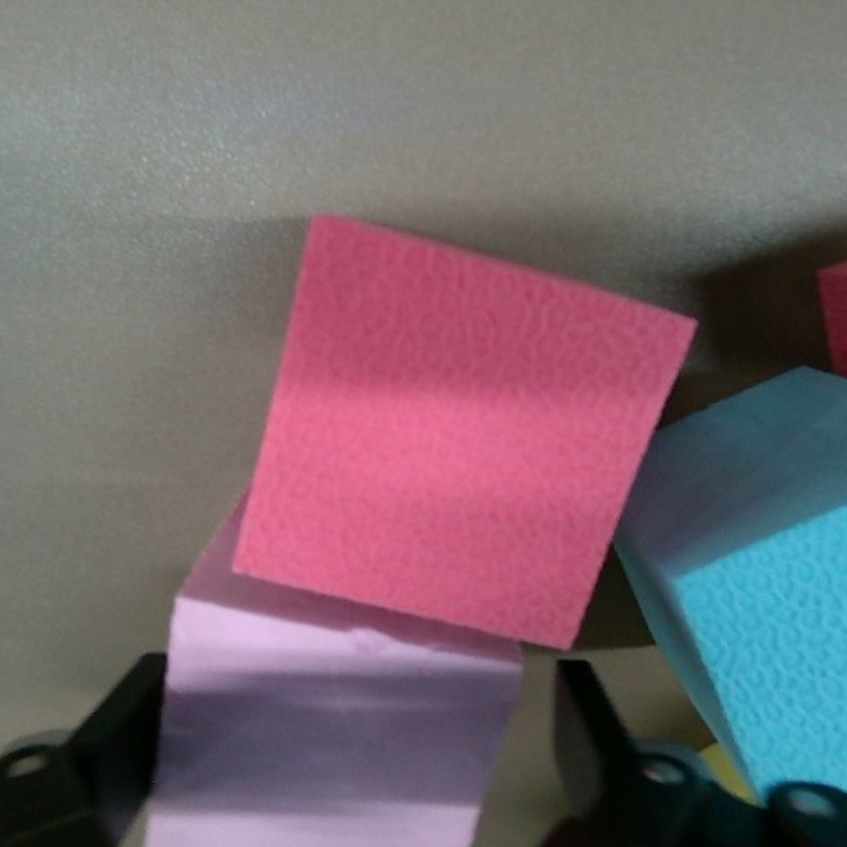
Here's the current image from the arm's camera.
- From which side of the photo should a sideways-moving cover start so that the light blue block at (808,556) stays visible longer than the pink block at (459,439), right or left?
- left
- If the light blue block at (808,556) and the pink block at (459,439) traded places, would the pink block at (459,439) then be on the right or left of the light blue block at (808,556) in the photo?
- right
